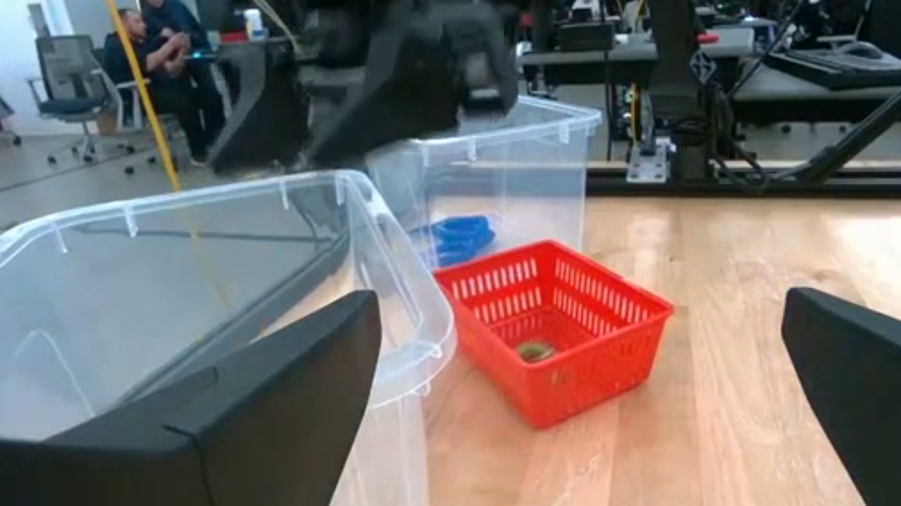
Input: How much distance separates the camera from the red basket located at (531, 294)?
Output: 0.461 metres or so.
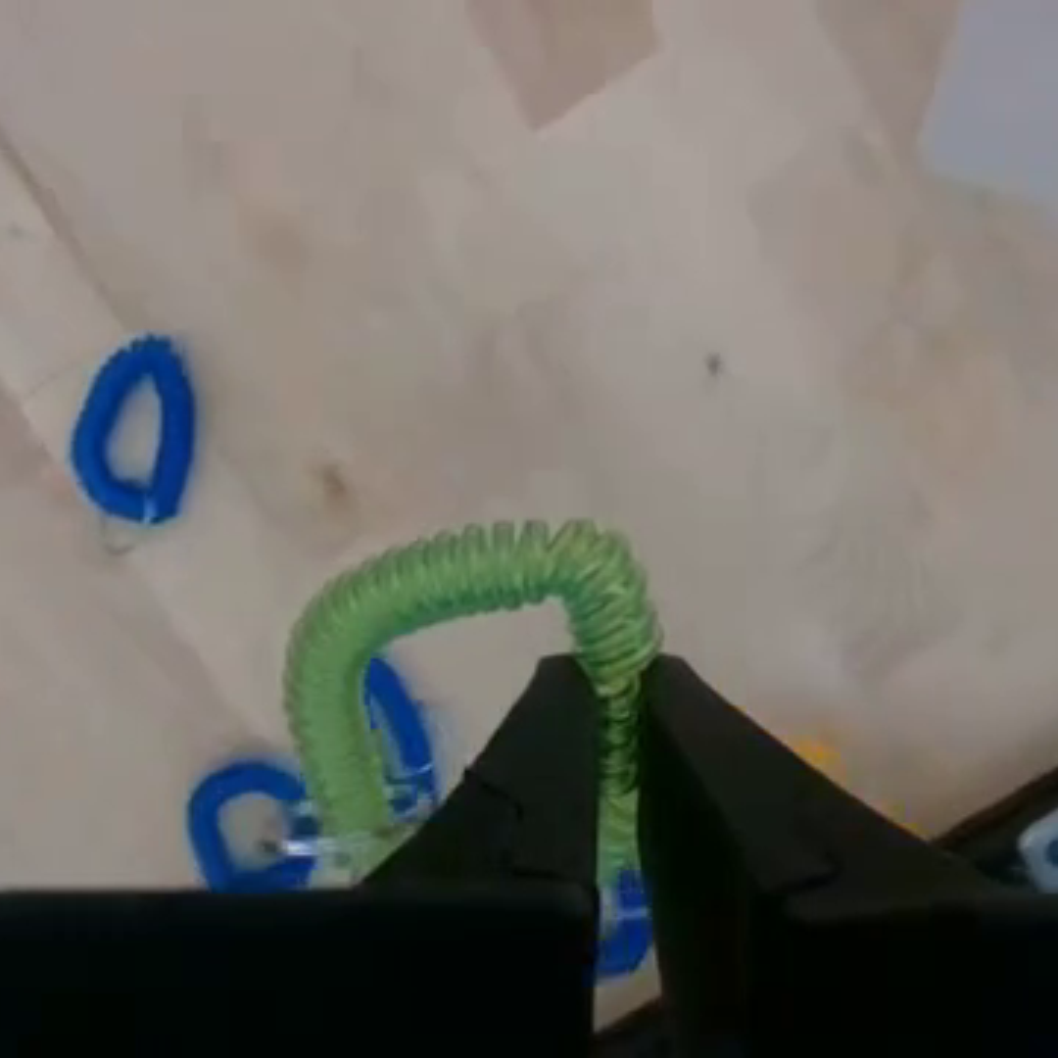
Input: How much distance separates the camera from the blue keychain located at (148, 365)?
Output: 0.303 metres or so.
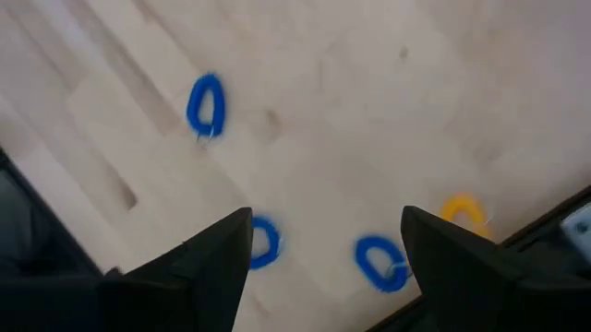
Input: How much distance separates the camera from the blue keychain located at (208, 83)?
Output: 0.289 metres or so.
